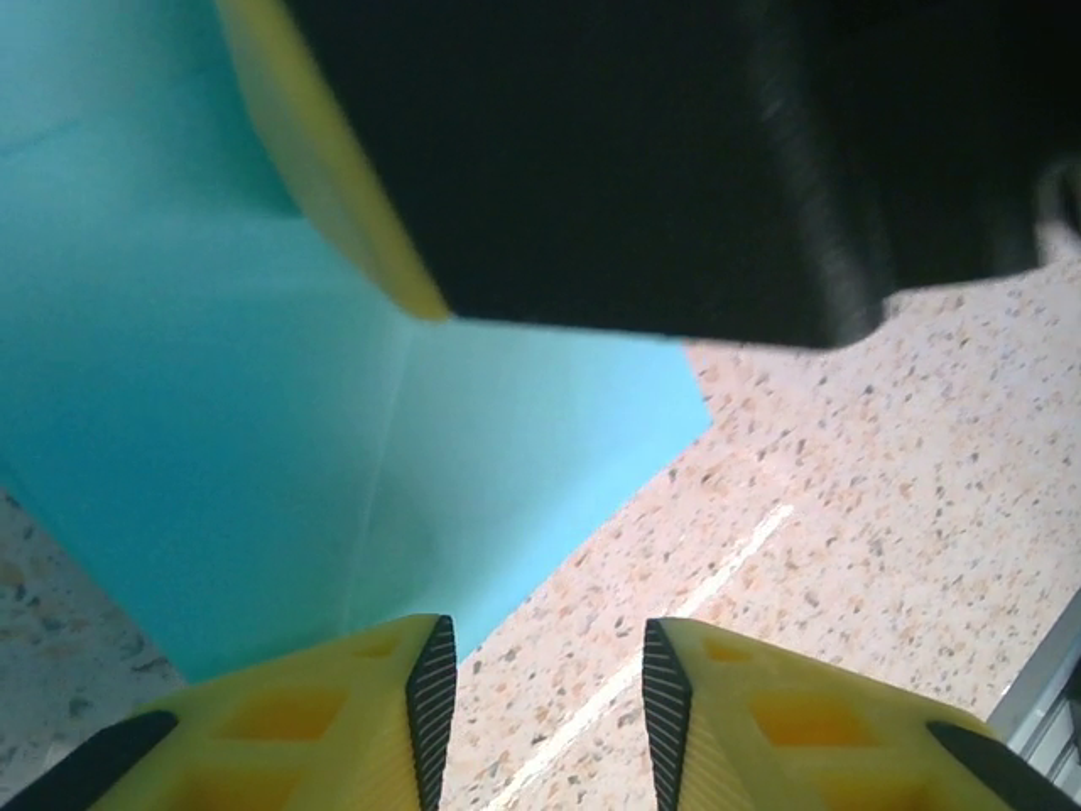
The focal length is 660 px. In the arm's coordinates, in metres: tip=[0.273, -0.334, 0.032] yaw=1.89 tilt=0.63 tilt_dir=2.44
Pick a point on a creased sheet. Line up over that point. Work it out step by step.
Creased sheet: pixel (254, 423)
Where the gripper would land: (481, 588)
Gap right in the picture ≈ -0.034 m
Gap up in the picture ≈ 0.032 m
Picture right, in the arm's axes = (cos(yaw), sin(yaw)) = (cos(1.89), sin(1.89)) = (-0.314, 0.949)
Picture up, in the arm's axes = (-sin(yaw), cos(yaw)) = (-0.949, -0.314)
Move = gap right × picture right + gap up × picture up = -0.034 × (-0.314, 0.949) + 0.032 × (-0.949, -0.314) = (-0.020, -0.042) m
Target = tip + move = (0.273, -0.334) + (-0.020, -0.042) = (0.253, -0.376) m
Length of the move = √((-0.020)² + (-0.042)²) = 0.047 m
Already lined up (within 0.02 m)? 0.047 ≥ 0.02, so no
